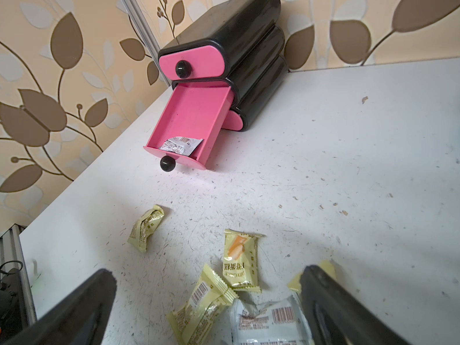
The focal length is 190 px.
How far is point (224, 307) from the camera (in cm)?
22.8
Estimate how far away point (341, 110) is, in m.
0.353
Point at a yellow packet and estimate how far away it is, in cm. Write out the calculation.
Position in the image: (240, 243)
Endpoints: (223, 260), (257, 261)
Size in pixels = sqrt((257 - 223)^2 + (261 - 260)^2) = 34 px
Physical size: about 4.4 cm
Distance = focal length * physical size / size in pixels = 190 * 4.4 / 34 = 24.6 cm
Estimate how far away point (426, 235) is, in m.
0.201
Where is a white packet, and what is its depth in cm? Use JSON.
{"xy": [271, 324], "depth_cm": 19.5}
